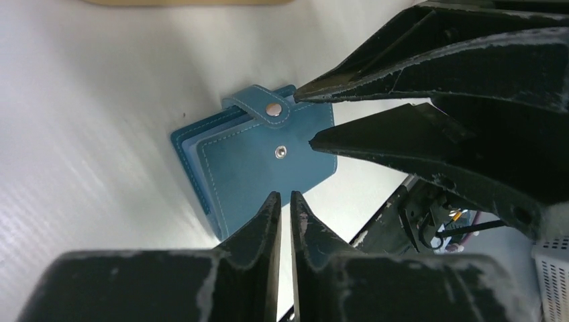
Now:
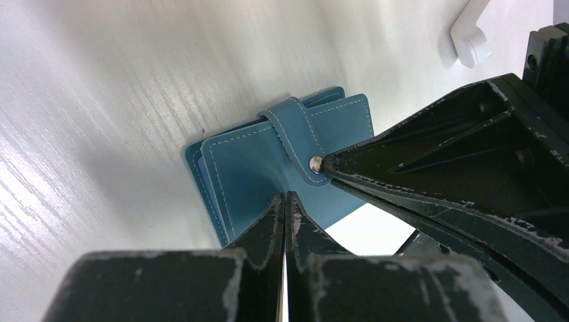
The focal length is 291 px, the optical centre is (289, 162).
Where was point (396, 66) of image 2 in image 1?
hidden
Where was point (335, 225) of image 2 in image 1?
hidden
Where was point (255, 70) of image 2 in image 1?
[224, 71]
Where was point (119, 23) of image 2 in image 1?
[122, 36]
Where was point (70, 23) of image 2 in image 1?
[88, 36]
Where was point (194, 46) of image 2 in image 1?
[176, 53]
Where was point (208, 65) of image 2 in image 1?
[187, 66]
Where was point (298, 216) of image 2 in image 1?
on the gripper
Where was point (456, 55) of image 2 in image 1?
hidden
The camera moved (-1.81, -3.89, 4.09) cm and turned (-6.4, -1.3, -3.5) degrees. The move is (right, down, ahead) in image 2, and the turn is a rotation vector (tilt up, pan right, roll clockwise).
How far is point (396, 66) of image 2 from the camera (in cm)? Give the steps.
Match in image 1: hidden, so can't triangulate
Estimated depth ≈ 21.0 cm
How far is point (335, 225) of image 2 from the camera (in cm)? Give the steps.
Match in image 1: hidden, so can't triangulate
Estimated depth ≈ 19.9 cm
